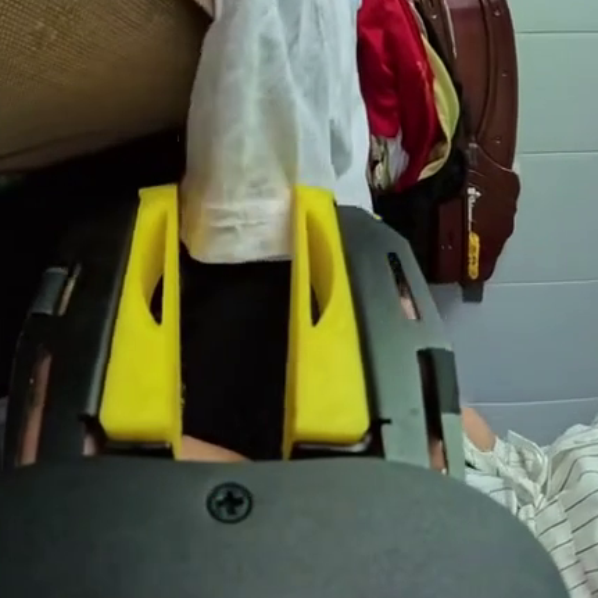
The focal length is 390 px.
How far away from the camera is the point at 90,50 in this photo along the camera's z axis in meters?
0.117

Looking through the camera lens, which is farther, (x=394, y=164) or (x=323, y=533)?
(x=394, y=164)

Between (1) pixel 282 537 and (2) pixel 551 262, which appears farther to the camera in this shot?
(2) pixel 551 262

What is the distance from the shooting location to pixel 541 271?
1.883 m

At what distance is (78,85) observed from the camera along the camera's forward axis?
0.133 meters

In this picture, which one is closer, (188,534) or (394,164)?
(188,534)

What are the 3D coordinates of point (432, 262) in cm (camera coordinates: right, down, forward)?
(62.0, -14.6, 178.6)

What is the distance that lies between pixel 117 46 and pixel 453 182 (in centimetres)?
142.1

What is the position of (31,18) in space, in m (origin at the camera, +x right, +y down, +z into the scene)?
(-0.091, -0.092, 0.088)

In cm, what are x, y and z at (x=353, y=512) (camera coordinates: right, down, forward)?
(0.9, 3.3, 5.7)

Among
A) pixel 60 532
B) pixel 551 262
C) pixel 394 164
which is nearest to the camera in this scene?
pixel 60 532

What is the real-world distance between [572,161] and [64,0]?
228.6 centimetres

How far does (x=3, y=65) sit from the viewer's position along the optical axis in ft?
0.327

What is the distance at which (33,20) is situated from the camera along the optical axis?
89 millimetres

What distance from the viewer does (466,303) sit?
2.034 meters

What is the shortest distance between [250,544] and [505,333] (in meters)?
2.262

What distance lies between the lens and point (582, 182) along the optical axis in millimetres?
1716

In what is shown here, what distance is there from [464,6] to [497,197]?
1035 mm

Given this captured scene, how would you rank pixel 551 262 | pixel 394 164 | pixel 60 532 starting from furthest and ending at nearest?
1. pixel 551 262
2. pixel 394 164
3. pixel 60 532

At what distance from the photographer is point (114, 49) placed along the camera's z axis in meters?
0.123

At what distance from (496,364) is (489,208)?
843 mm

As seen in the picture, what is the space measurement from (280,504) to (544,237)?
2.218m

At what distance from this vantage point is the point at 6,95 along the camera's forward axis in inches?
4.51
